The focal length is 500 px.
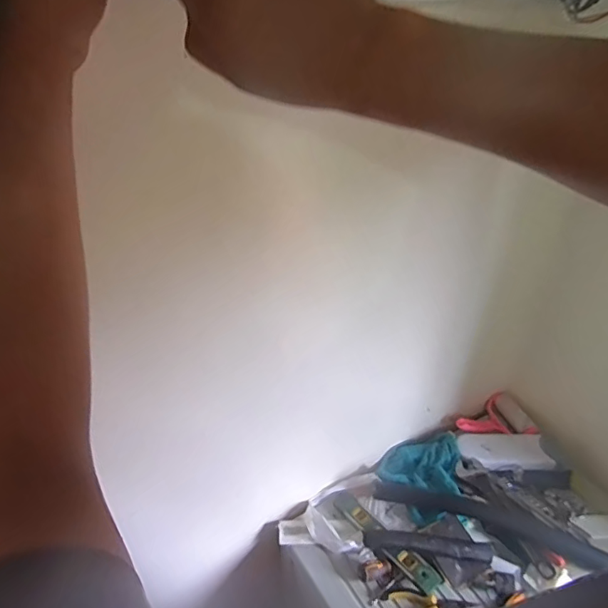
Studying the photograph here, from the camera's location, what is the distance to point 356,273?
1021 mm

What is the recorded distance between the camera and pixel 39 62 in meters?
0.290

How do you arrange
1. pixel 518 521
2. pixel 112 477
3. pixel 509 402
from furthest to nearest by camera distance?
1. pixel 509 402
2. pixel 518 521
3. pixel 112 477

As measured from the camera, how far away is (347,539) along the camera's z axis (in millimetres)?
872

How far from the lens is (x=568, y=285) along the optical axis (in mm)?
874

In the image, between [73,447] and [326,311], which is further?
[326,311]

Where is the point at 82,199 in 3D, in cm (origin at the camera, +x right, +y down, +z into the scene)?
(-36.2, -17.0, 82.0)

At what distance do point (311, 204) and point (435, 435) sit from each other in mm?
582

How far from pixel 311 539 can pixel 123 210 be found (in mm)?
666

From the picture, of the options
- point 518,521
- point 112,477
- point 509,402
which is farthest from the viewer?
point 509,402

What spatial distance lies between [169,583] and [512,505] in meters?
0.635

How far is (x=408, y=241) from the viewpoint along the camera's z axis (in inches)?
38.81

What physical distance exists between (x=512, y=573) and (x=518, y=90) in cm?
80.3

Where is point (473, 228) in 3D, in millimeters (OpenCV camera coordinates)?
(311, -138, 933)

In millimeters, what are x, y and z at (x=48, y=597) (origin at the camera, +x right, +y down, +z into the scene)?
(-125, 144, 239)

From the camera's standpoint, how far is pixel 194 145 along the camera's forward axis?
2.960 feet

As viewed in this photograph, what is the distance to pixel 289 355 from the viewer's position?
102.7 centimetres

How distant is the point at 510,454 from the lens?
1021mm

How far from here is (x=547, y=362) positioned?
97.8cm

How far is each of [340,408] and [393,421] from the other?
0.117 meters

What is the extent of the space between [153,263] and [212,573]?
553 millimetres

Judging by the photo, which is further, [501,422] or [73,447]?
[501,422]

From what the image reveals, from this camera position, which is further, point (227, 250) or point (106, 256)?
point (227, 250)
